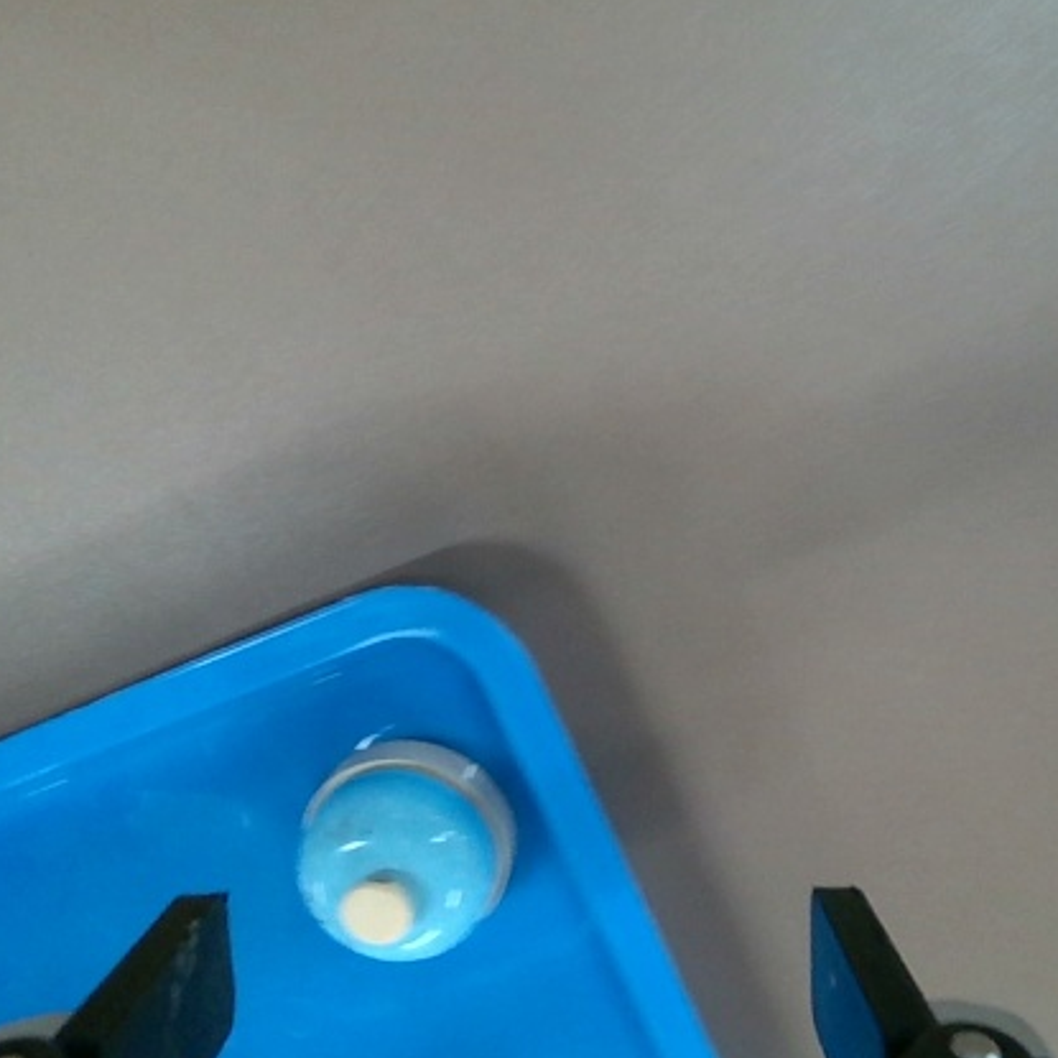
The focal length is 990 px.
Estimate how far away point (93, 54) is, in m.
0.264
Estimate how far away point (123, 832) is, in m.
0.323
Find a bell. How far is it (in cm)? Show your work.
Position in the image: (404, 852)
Opposite edges: (325, 929), (484, 771)
Apparent size = √((484 − 325)² + (929 − 771)²) = 224 px
Real size ≈ 6.3 cm
Distance from the camera = focal length × real size ÷ apparent size = 990 × 6.3 ÷ 224 = 27.8 cm
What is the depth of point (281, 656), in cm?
27.0
